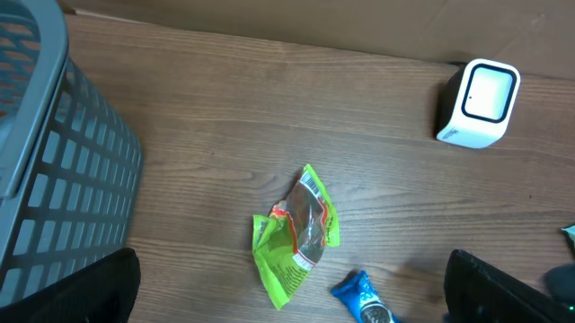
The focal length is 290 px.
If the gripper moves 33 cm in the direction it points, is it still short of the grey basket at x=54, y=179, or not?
no
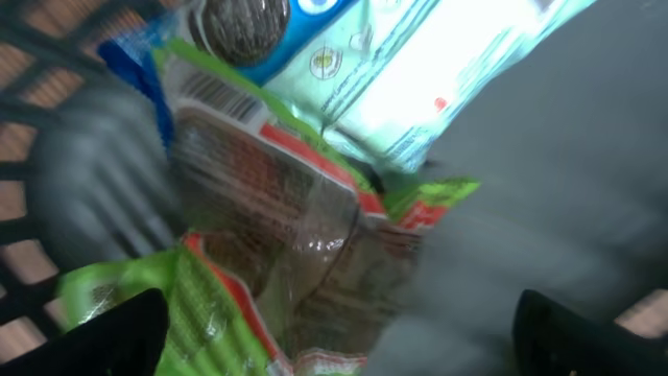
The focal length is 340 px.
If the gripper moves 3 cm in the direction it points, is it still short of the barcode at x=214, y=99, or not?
yes
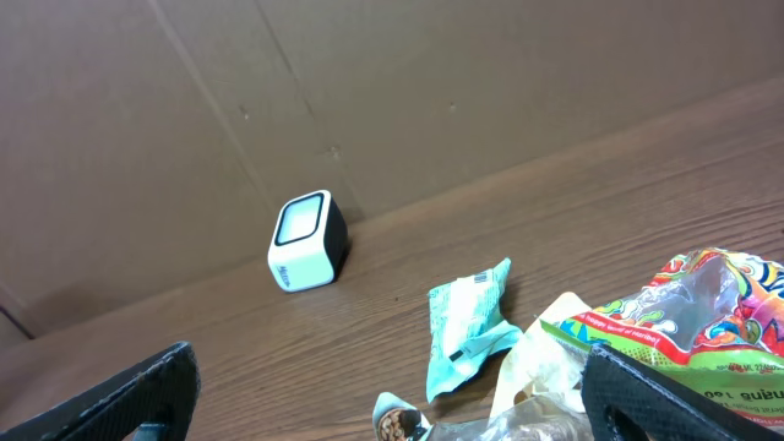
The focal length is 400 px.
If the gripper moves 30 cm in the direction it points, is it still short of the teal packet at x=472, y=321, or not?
no
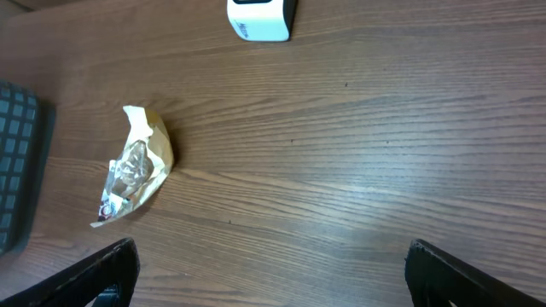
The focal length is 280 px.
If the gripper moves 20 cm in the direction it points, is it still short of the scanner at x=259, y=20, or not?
yes
